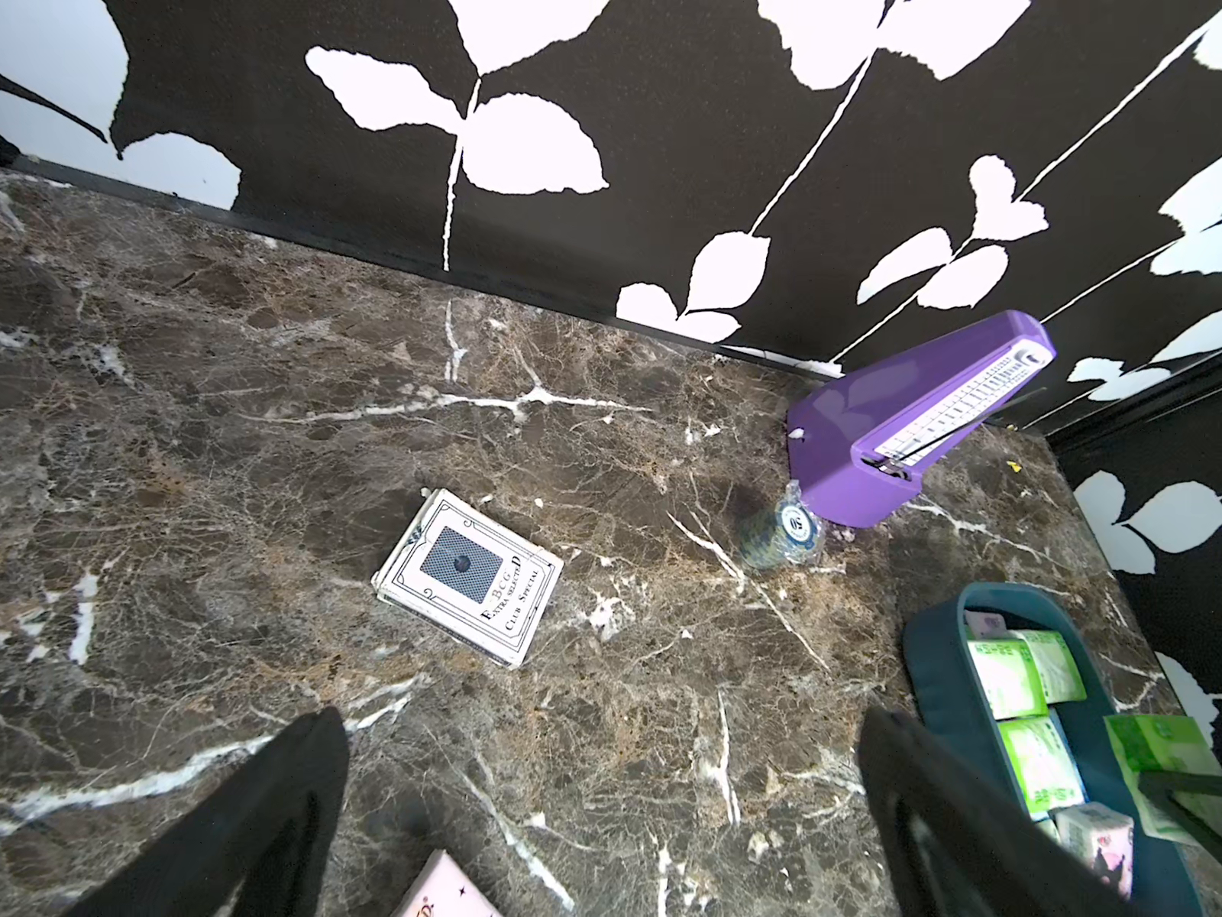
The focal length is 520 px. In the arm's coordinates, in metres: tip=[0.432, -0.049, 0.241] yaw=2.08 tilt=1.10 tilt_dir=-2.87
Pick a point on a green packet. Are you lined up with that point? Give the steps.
Green packet: pixel (1004, 666)
Going straight down, the gripper lands at: (435, 781)
Gap right in the picture ≈ 0.396 m
Gap up in the picture ≈ 0.070 m
Picture right, in the arm's axes = (cos(yaw), sin(yaw)) = (cos(2.08), sin(2.08)) = (-0.487, 0.873)
Picture up, in the arm's axes = (-sin(yaw), cos(yaw)) = (-0.873, -0.487)
Move = gap right · picture right + gap up · picture up = 0.396 · (-0.487, 0.873) + 0.070 · (-0.873, -0.487) = (-0.254, 0.312) m
New position = tip + move = (0.432, -0.049) + (-0.254, 0.312) = (0.178, 0.263) m
Distance to move = √((-0.254)² + 0.312²) = 0.402 m
Lined up (within 0.02 m)? 0.402 ≥ 0.02, so no
